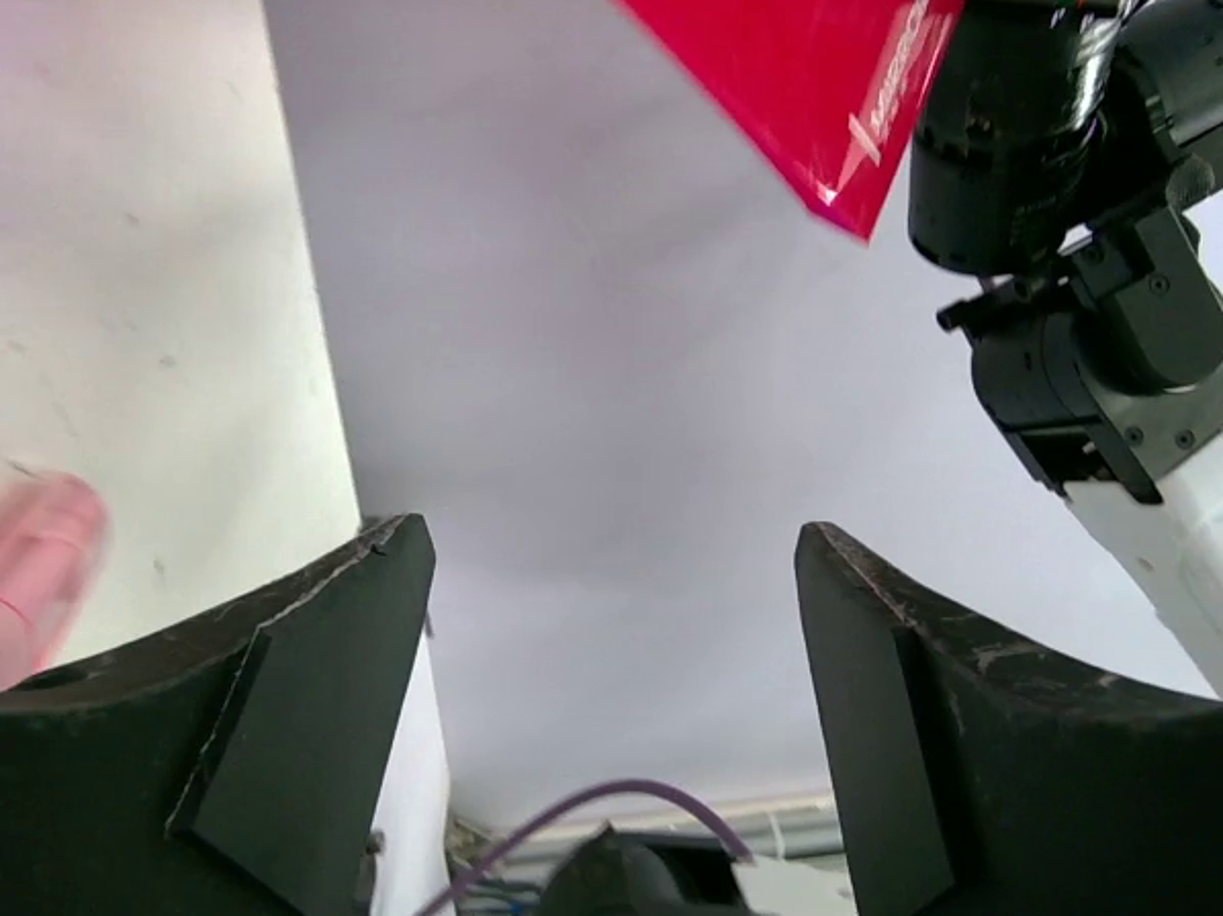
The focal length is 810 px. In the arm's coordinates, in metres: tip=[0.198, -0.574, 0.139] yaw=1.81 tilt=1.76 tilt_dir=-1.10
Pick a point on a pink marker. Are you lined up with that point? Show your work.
Pink marker: at (52, 514)
Going straight down, the gripper lands at: (50, 611)
Error right in the image: about -0.019 m
Error up in the image: about -0.006 m (measured in the arm's xy plane; from this camera angle, the point appears above the landing spot)
Image right, in the arm's axes = (cos(yaw), sin(yaw)) = (cos(1.81), sin(1.81)) = (-0.237, 0.972)
Image up, in the arm's axes = (-sin(yaw), cos(yaw)) = (-0.972, -0.237)
Move = error right * image right + error up * image up = -0.019 * (-0.237, 0.972) + (-0.006) * (-0.972, -0.237) = (0.010, -0.017) m
Goal = tip + move = (0.198, -0.574) + (0.010, -0.017) = (0.208, -0.591) m
Length of the move = sqrt(0.010^2 + (-0.017)^2) = 0.01972 m
Lined up (within 0.02 m)? 0.01972 < 0.02, so yes
